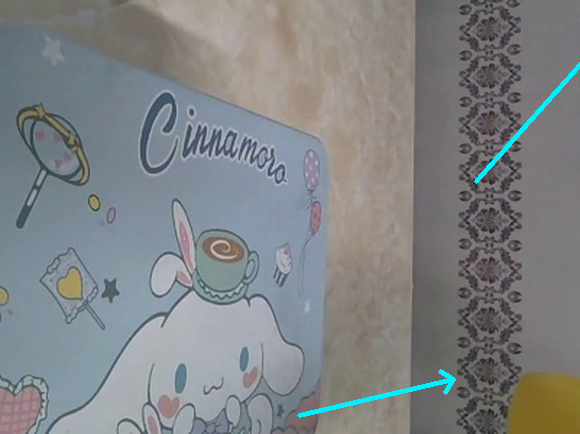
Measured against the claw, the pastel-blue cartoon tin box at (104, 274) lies left.
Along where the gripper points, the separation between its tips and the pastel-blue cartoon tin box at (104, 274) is 43 mm.
